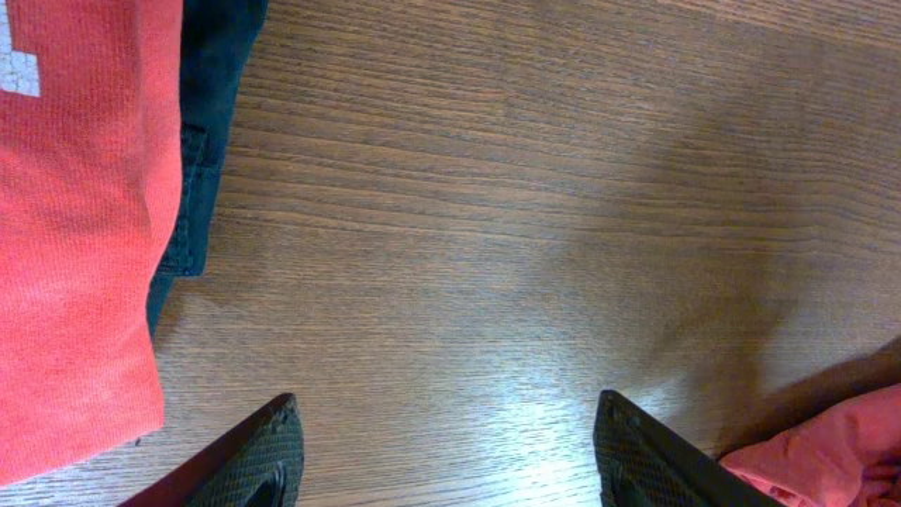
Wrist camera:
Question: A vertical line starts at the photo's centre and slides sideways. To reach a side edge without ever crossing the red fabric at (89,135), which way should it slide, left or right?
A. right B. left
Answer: A. right

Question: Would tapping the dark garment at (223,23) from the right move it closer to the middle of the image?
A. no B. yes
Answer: A. no

